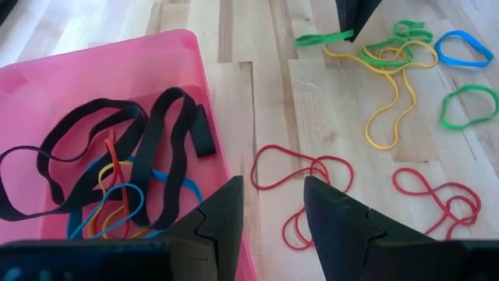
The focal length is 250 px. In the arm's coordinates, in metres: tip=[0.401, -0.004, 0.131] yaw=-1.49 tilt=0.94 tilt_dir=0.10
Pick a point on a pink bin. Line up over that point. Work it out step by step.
Pink bin: at (129, 69)
Where the gripper would land: (269, 246)
Error right in the image ~ -0.151 m
Error up in the image ~ 0.181 m
Image right, in the arm's axes = (cos(yaw), sin(yaw)) = (cos(-1.49), sin(-1.49)) = (0.081, -0.997)
Image up, in the arm's axes = (-sin(yaw), cos(yaw)) = (0.997, 0.081)
Move = error right * image right + error up * image up = -0.151 * (0.081, -0.997) + 0.181 * (0.997, 0.081) = (0.168, 0.165) m
Goal = tip + move = (0.401, -0.004) + (0.168, 0.165) = (0.569, 0.161) m
Length of the move = sqrt(0.168**2 + 0.165**2) = 0.235 m
Lined up before moving (within 0.02 m)? 0.235 >= 0.02, so no
